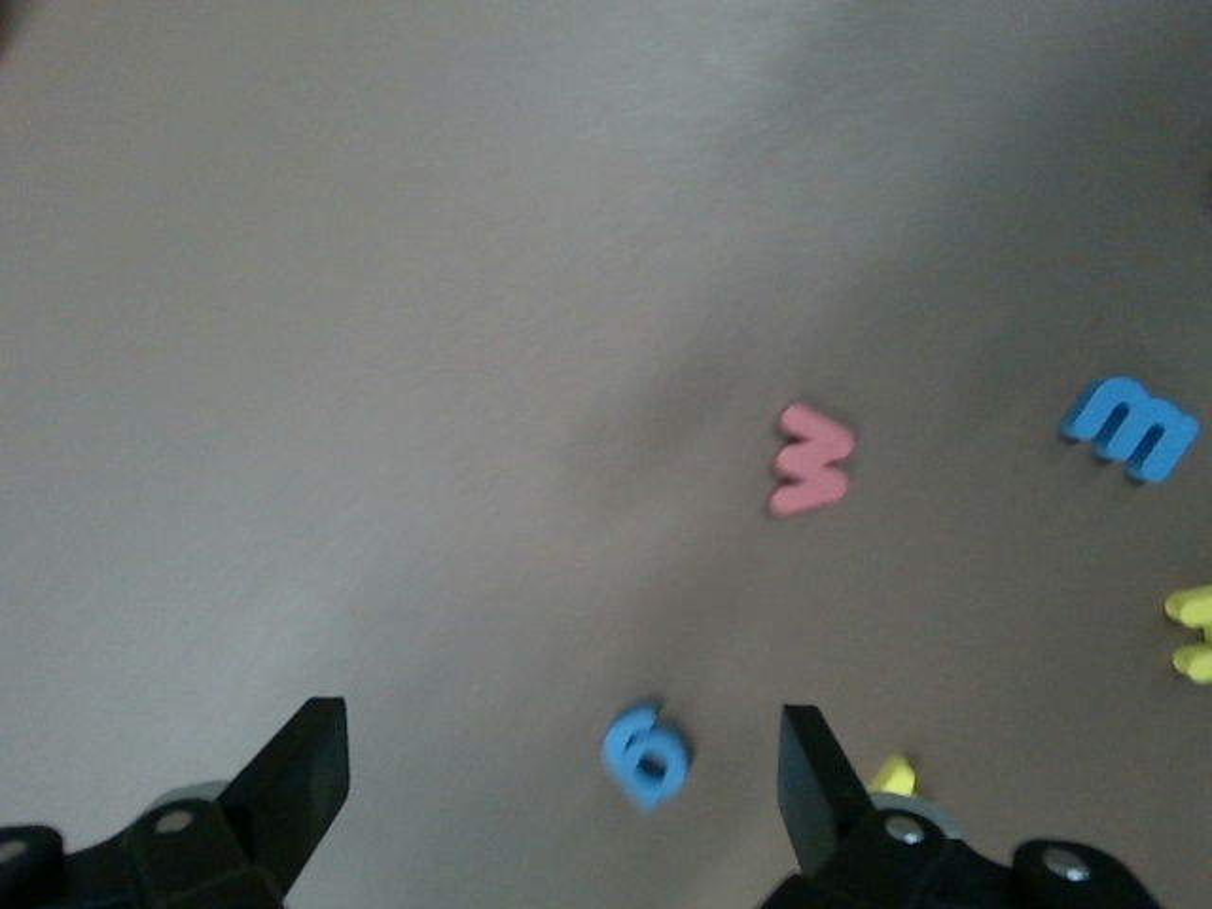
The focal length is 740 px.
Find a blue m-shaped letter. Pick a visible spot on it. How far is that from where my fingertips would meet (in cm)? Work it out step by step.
Where the fingertips would meet: pixel (565, 740), depth ≈ 16.4 cm
Blue m-shaped letter: pixel (1129, 427), depth ≈ 24.1 cm
Ahead = object depth - fingertip depth = 24.1 - 16.4 = 7.7 cm
Right of the fingertips ≈ 18.2 cm
Down from the fingertips ≈ -7.4 cm
Straight-line distance = √(ahead² + right² + down²) = √(7.7² + 18.2² + (-7.4)²) = 21.1 cm
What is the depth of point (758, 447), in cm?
25.2
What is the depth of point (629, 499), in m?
0.255
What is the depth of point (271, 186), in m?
0.243
